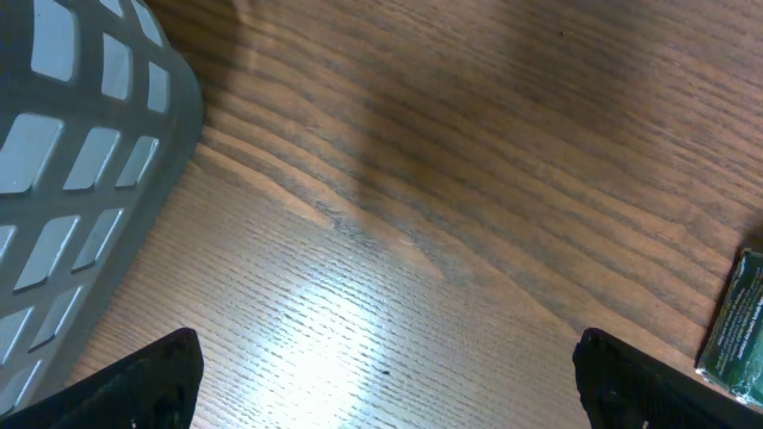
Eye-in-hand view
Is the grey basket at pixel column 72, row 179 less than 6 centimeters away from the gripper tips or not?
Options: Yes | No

No

